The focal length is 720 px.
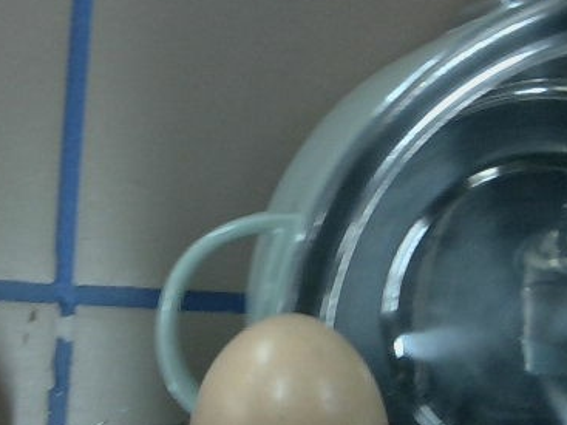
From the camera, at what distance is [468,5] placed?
353 millimetres

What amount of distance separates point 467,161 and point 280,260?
12.1 centimetres

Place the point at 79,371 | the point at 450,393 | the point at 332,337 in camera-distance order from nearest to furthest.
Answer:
1. the point at 332,337
2. the point at 450,393
3. the point at 79,371

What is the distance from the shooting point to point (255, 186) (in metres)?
0.350

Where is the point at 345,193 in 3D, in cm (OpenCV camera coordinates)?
(1.9, -0.6, 22.4)

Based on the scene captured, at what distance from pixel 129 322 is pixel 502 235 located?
17.9cm

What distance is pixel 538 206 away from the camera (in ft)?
1.055

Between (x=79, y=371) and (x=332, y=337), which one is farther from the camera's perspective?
(x=79, y=371)

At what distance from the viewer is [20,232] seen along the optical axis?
0.342 metres

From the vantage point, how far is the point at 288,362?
14.7 cm

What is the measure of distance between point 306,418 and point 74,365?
234mm

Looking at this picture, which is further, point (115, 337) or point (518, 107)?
point (115, 337)

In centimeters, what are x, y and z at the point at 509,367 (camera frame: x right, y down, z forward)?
(9.9, 6.8, 32.5)

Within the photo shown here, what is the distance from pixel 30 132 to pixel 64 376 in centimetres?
12.1

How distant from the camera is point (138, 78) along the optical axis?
34.3 centimetres

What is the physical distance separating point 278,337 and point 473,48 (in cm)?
12.1

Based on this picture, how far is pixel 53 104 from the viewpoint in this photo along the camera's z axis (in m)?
0.341

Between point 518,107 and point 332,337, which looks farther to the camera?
point 518,107

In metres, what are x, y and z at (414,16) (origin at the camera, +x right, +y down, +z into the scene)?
(0.063, -0.095, 0.352)

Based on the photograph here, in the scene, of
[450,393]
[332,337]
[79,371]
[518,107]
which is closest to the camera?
[332,337]

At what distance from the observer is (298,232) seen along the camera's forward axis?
0.226 m

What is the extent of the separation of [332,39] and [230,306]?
139mm

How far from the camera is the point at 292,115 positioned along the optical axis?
1.147 ft
